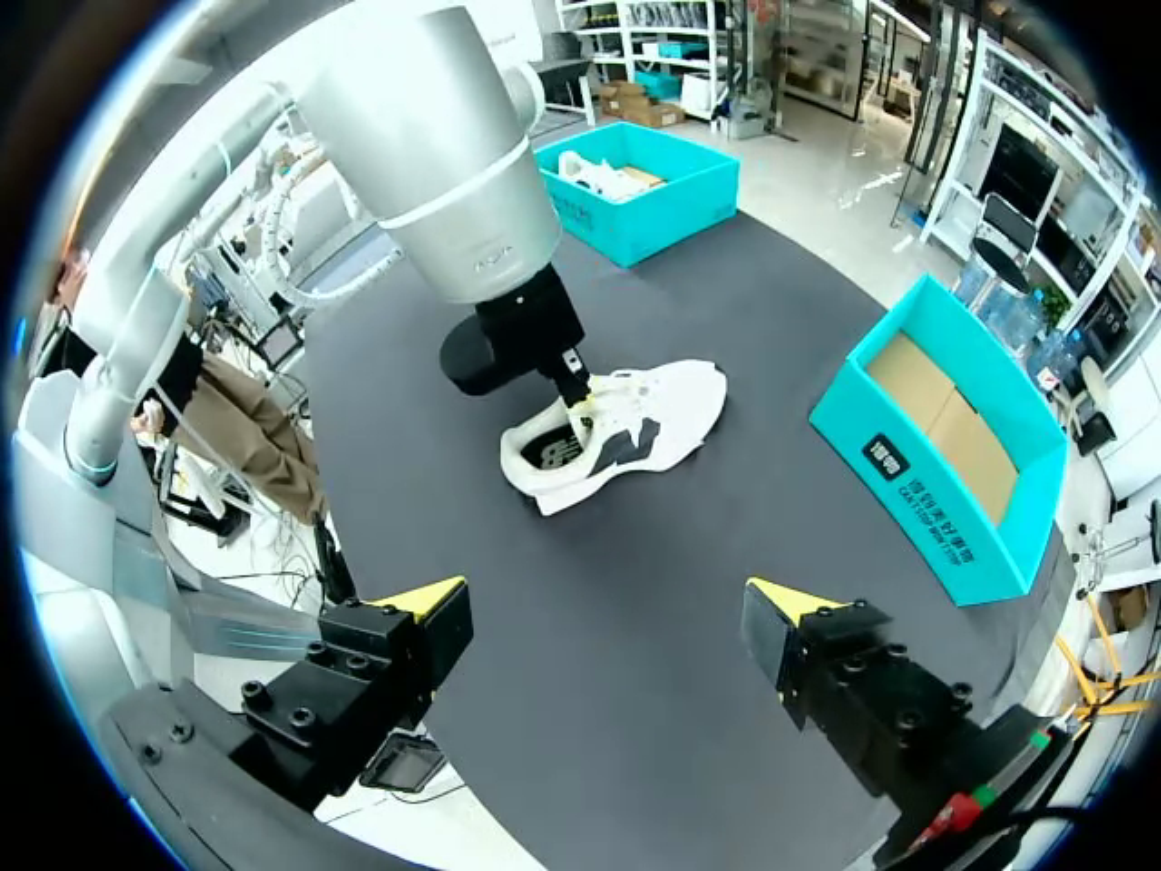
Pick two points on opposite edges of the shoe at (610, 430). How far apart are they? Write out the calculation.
Physical span ≈ 28.2 cm
Opposite edges: (502, 473), (726, 386)
Span in the image = √((726 − 502)² + (473 − 386)²) = 240 px
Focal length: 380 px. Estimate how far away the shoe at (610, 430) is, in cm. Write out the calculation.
Distance from the camera = focal length × physical span ÷ span in the image = 380 × 28.2 ÷ 240 = 44.6 cm
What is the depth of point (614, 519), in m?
0.450
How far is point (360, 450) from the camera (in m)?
0.546
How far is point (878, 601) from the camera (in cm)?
35.8
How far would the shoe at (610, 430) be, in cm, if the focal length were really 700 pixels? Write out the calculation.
Distance from the camera = focal length × physical span ÷ span in the image = 700 × 28.2 ÷ 240 = 82.2 cm
